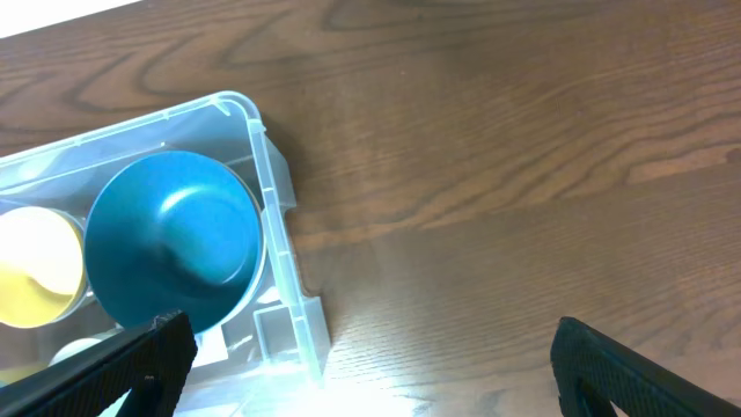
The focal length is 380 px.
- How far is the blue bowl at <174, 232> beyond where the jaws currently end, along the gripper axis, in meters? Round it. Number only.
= 0.28
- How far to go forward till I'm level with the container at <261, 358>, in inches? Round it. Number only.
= 9
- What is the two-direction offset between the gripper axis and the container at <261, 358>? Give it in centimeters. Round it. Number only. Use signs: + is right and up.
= (-12, -25)
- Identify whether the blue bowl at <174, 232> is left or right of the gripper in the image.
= left
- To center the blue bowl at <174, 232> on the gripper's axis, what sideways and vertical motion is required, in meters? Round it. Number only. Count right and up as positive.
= (-0.21, -0.12)
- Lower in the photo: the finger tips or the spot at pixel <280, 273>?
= the finger tips
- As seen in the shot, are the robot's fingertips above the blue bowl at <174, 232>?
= no
